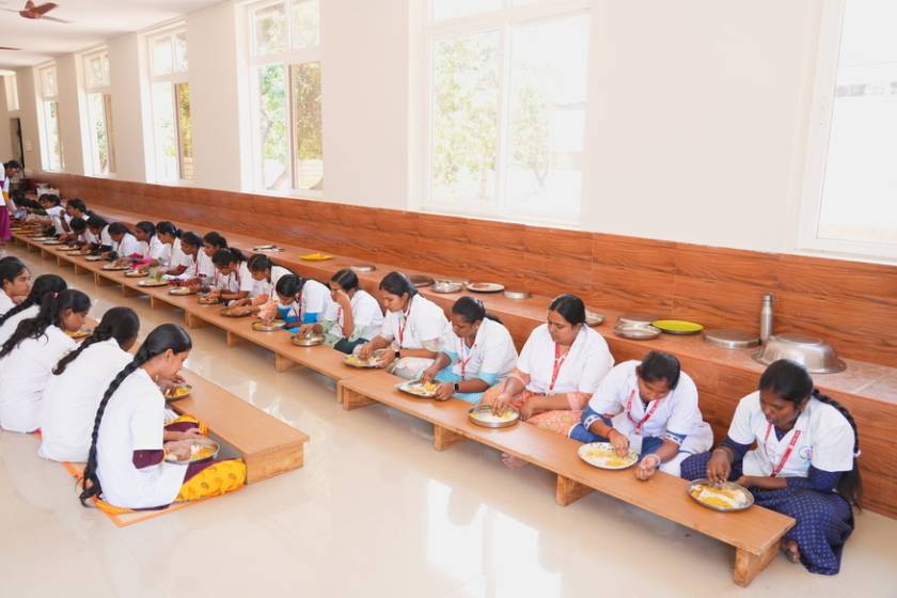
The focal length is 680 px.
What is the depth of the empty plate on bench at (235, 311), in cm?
628.9
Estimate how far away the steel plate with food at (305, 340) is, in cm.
541.4
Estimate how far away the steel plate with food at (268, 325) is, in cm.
585.2
